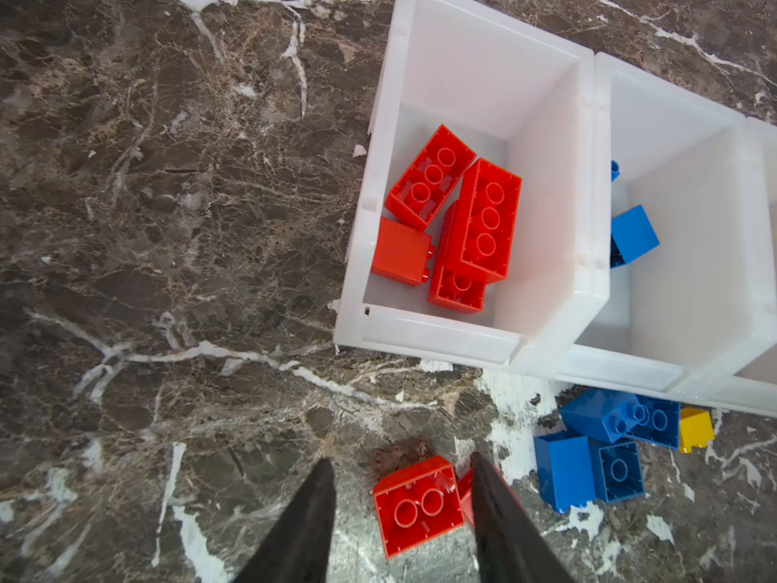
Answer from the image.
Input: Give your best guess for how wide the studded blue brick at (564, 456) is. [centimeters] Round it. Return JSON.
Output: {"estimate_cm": 4}
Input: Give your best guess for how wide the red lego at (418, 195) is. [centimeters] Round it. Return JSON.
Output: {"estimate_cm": 3}
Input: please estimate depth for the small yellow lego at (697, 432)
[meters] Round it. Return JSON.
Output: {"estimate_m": 0.25}
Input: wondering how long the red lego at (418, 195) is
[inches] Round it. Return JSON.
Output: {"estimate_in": 3}
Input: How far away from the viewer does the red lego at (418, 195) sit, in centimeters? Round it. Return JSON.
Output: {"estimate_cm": 22}
